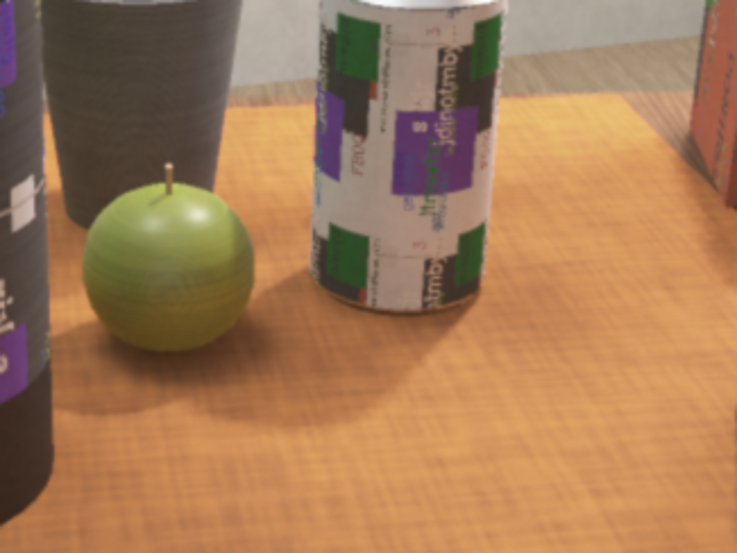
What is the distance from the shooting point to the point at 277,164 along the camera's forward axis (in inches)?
28.82

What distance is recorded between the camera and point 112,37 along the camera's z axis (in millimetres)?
608

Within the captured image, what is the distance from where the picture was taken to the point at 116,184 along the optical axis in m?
0.644

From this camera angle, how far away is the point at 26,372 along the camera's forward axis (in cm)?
47.0

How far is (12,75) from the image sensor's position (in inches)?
16.91

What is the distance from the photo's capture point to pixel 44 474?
49.5cm

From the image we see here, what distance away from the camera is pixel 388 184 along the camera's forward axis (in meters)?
0.582

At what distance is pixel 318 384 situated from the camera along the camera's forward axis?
1.844 ft

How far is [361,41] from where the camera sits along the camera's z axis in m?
0.563
